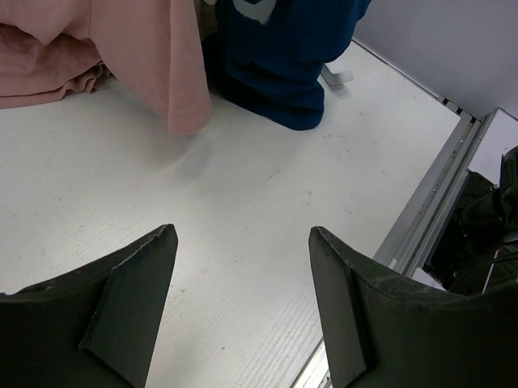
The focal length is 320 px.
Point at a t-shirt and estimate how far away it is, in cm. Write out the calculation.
Location: (279, 56)
Endpoints: (216, 17), (326, 63)
Apparent size = sqrt((326 - 216)**2 + (63 - 17)**2) = 119 px
Real size ~ 13.9 cm
Distance = focal length * real size / apparent size = 320 * 13.9 / 119 = 37.4 cm
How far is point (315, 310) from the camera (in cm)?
32.8
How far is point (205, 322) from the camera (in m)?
0.299
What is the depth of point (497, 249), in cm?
39.7
